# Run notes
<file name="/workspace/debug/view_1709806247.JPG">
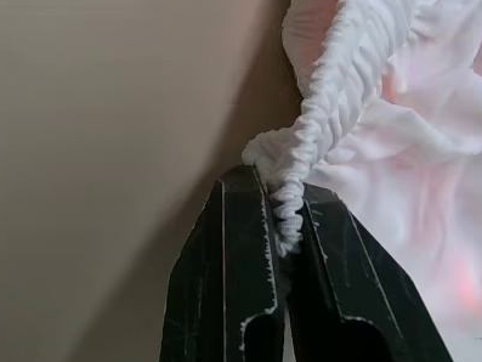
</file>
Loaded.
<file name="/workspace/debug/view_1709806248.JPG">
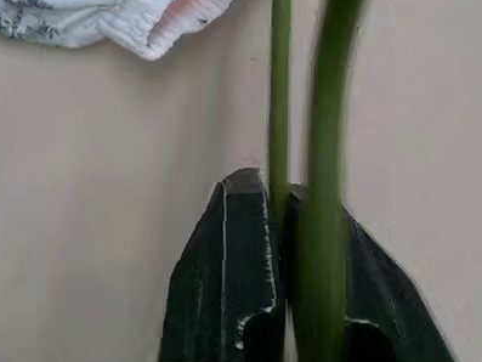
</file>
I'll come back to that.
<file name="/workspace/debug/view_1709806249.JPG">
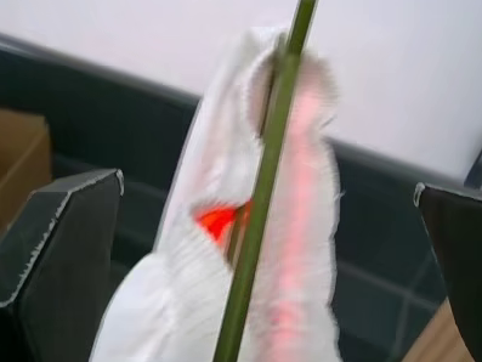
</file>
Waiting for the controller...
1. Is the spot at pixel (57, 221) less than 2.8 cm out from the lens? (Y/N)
N
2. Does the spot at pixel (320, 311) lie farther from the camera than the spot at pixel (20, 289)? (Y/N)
Y
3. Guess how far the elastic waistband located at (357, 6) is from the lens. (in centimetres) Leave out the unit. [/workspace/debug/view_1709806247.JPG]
8.5
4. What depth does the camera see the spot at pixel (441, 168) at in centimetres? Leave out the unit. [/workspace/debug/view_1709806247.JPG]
11.5
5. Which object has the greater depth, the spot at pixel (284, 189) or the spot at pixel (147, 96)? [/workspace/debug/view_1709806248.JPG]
spot at pixel (147, 96)
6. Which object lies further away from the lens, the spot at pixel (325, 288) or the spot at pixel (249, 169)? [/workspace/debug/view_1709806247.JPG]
spot at pixel (249, 169)
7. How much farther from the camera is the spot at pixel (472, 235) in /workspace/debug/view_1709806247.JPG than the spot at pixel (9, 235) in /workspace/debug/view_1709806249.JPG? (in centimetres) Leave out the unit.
5.8
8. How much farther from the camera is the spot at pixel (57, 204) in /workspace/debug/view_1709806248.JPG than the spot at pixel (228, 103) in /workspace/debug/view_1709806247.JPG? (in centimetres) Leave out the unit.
7.3
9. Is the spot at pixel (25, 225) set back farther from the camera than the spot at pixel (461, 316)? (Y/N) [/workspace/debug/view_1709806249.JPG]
N
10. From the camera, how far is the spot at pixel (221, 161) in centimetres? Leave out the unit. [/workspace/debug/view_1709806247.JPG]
10.2
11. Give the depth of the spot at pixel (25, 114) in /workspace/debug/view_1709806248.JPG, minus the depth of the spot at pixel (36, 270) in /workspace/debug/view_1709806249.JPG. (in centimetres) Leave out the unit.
11.0
